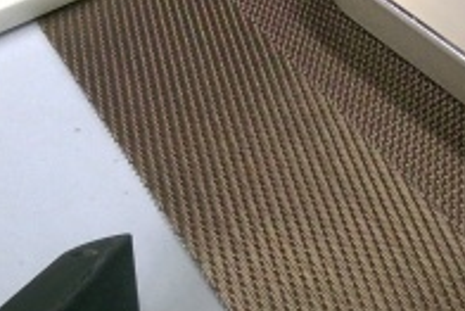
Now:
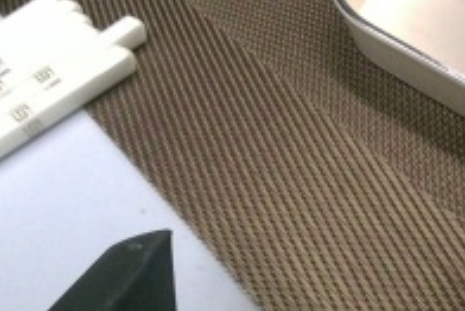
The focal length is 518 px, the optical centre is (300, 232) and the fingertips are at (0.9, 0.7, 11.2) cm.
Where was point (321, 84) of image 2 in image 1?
[287, 28]
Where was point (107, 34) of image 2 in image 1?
out of view
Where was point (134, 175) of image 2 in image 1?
[78, 94]
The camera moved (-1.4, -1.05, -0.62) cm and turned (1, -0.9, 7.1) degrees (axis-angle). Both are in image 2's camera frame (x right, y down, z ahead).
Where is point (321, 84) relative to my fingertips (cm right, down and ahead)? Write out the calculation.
Same point in image 1: (287, 28)
Lens distortion: small
With the camera's turn undone = (287, 28) rotated by (-1, 0.9, -7.1) degrees = (271, 41)
Shift in x = 271 − 321 = -50 px
Pixels from centre = 271 − 300 = -29 px
Depth = (focal length × move right − pixels from centre × move ahead) ÷ shift = (518 × (-1.4) − (-29) × (-0.62)) ÷ (-50) = (-725.2 − 17.98) ÷ (-50) = -743.18 ÷ (-50) = 14.9 cm
Right of the camera = (x − centre x) × depth ÷ focal length = (321 − 300) × 14.9 ÷ 518 = 0.6 cm
Down from the camera = (y − centre y) × depth ÷ focal length = (84 − 232) × 14.9 ÷ 518 = -4.3 cm
Offset = (right, down, depth) − fingertips = (0.6, -4.3, 14.9) − (0.9, 0.7, 11.2) = (-0.3, -5.0, 3.7) cm
If I closed now, would that point be between the fingertips? no
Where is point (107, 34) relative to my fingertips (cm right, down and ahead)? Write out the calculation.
Same point in image 1: out of view, so can't triangulate
Depth by eye ≈ 15.6 cm
Right of the camera = (x − centre x) × depth ÷ focal length = (107 − 300) × 15.6 ÷ 518 = -5.8 cm
Down from the camera = (y − centre y) × depth ÷ focal length = (34 − 232) × 15.6 ÷ 518 = -6.0 cm
Offset = (right, down, depth) − fingertips = (-5.8, -6.0, 15.6) − (0.9, 0.7, 11.2) = (-6.7, -6.7, 4.4) cm
If I closed now, would that point be between the fingertips? no
